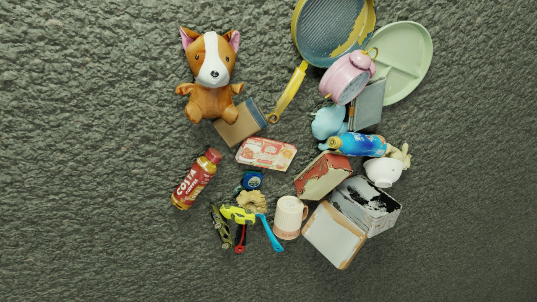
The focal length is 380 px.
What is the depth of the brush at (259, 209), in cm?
109.9
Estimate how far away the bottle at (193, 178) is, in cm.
96.5
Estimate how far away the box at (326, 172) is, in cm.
106.3
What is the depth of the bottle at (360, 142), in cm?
103.7
